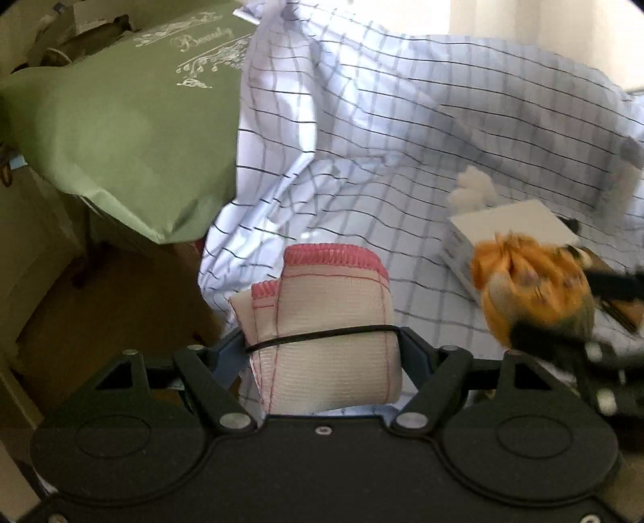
Is the white tissue box at (x=507, y=225) farther from the camera than the rolled cream cloth at (x=326, y=322), or is it the other way around?
The white tissue box.
Is the green pillow at (x=120, y=133) farther from the camera than the rumpled white checked sheet at (x=402, y=141), or is it the other way around?
The rumpled white checked sheet.
Is point (x=250, y=321) farther from the camera than point (x=119, y=132), or is it the other way around?
Point (x=119, y=132).
Is point (x=454, y=41) farther from the camera than point (x=336, y=266), or is it the other way around?
Point (x=454, y=41).
Is point (x=219, y=173) farther from the camera than point (x=432, y=503), or is it the other way around?
Point (x=219, y=173).
